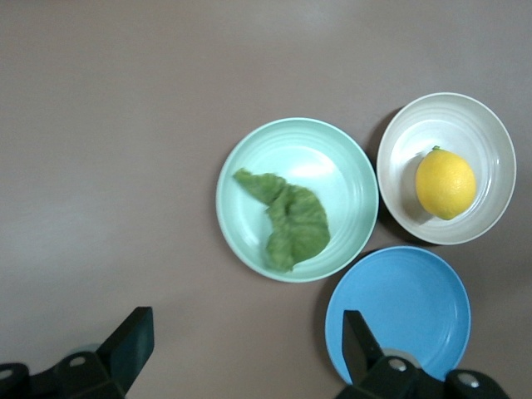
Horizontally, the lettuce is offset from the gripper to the right.
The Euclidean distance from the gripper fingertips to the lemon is 12.2 inches.
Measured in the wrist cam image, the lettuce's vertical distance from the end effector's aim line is 0.8 inches up.
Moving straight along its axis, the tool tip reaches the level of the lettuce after 9.1 inches.
